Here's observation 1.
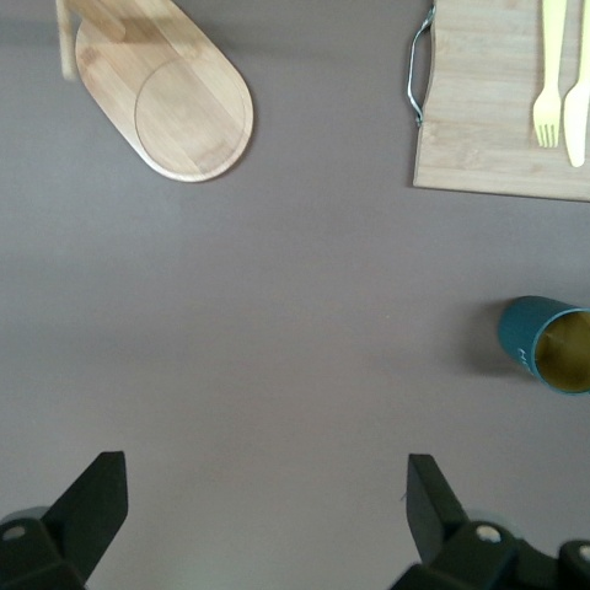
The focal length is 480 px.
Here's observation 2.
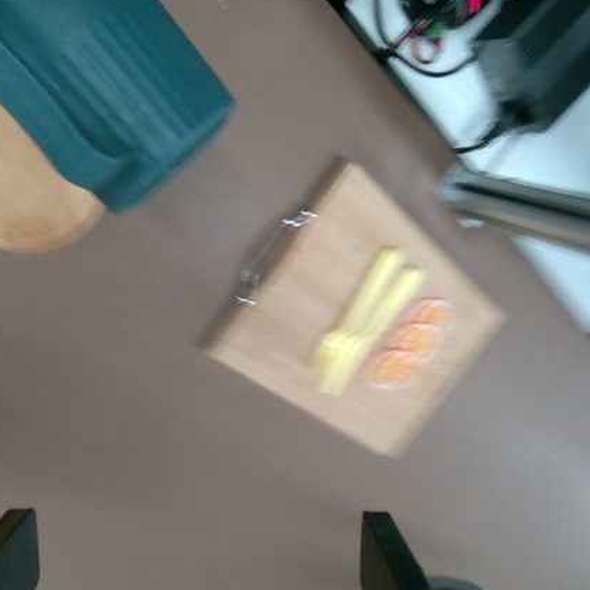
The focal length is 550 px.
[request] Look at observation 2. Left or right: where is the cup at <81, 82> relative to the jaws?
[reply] left
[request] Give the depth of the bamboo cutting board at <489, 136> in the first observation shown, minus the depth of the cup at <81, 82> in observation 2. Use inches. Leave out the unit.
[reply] 11.2
